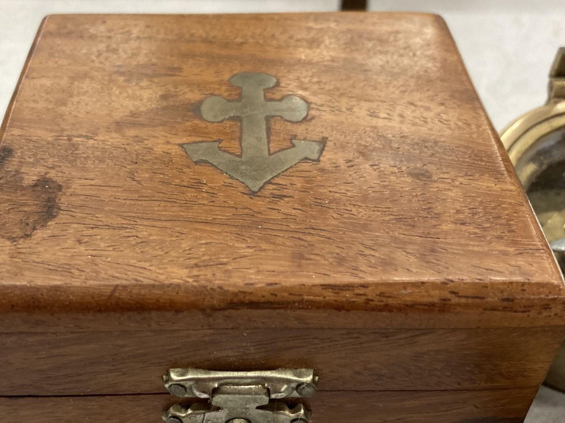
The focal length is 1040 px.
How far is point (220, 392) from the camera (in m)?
0.19
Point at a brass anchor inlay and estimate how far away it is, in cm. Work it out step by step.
Pixel: (254, 132)
Endpoints: (182, 144), (324, 139)
Apparent size = √((324 − 182)² + (144 − 139)²) = 142 px
True size ≈ 2.8 cm
Depth = focal length × true size / apparent size = 1040 × 2.8 / 142 = 20.5 cm
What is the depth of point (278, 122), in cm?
21.1
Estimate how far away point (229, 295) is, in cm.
17.8
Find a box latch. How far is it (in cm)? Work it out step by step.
Pixel: (239, 404)
Endpoints: (163, 412), (312, 395)
Apparent size = √((312 − 163)² + (412 − 395)²) = 150 px
True size ≈ 2.8 cm
Depth = focal length × true size / apparent size = 1040 × 2.8 / 150 = 19.4 cm
